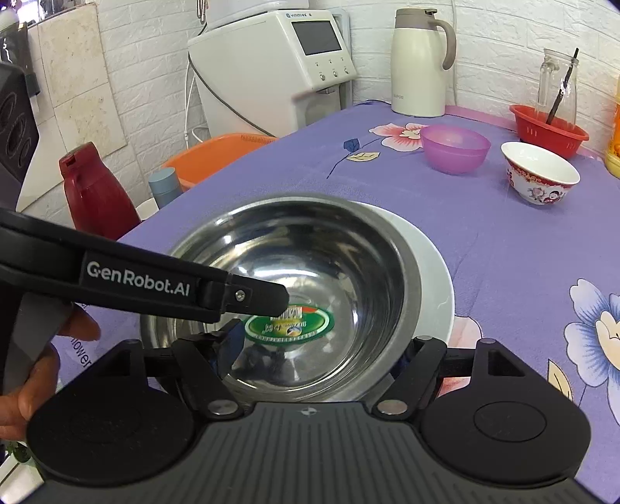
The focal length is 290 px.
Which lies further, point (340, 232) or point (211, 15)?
point (211, 15)

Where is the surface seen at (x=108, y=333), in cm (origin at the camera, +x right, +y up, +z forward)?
(-18.2, -7.4, 20.6)

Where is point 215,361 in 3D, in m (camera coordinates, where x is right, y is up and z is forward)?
(-0.034, -0.039, 0.095)

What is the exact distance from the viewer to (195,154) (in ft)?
2.445

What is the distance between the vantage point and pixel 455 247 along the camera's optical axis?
23.8 centimetres

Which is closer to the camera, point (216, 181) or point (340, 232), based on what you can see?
point (340, 232)

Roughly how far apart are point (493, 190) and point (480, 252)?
131 millimetres

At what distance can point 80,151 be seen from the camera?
35.1 centimetres

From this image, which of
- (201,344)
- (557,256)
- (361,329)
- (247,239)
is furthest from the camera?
(557,256)

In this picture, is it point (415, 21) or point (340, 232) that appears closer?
point (340, 232)

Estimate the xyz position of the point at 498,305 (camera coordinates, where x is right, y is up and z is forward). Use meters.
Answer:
(0.144, -0.041, 0.185)

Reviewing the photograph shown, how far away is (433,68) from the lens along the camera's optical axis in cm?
48.1

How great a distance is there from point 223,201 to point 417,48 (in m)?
0.507

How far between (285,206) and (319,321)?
0.070 meters

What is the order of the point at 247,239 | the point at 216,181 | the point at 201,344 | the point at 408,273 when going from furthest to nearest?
the point at 216,181, the point at 247,239, the point at 408,273, the point at 201,344

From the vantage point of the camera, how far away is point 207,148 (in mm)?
767

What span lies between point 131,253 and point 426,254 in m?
0.163

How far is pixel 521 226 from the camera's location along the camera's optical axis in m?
0.249

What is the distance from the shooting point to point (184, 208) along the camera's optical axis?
1.146ft

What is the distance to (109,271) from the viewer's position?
0.062m

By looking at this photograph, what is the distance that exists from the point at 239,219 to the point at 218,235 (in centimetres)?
1.6

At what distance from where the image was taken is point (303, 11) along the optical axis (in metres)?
0.522

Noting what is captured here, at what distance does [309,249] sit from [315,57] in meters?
0.608
